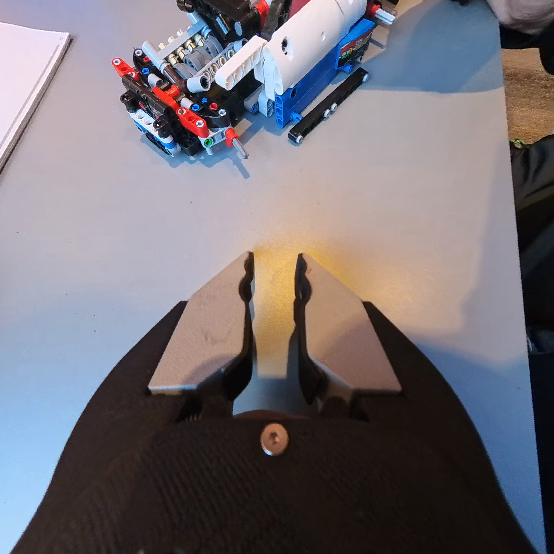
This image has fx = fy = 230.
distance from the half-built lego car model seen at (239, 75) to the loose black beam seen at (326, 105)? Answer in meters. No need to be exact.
Close to 0.07 meters.

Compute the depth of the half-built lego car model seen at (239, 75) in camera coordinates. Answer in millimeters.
Roughly 138 millimeters from the viewpoint.

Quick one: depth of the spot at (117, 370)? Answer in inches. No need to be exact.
It's roughly 3 inches from the lens.

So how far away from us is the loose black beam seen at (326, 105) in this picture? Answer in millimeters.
The loose black beam seen at (326, 105) sits about 175 millimeters away.

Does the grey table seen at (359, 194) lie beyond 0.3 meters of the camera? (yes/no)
no

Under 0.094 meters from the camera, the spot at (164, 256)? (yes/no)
no

